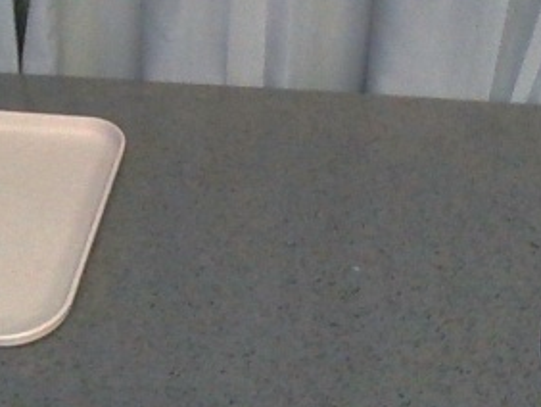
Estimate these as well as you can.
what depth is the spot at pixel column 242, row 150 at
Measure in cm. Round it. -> about 58 cm
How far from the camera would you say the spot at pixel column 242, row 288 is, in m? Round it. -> about 0.46 m
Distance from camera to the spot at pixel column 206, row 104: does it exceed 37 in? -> nope
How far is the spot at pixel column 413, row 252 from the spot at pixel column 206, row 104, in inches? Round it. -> about 9 in
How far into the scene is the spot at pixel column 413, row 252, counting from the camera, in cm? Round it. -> about 50 cm
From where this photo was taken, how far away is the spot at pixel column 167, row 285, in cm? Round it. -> about 46 cm
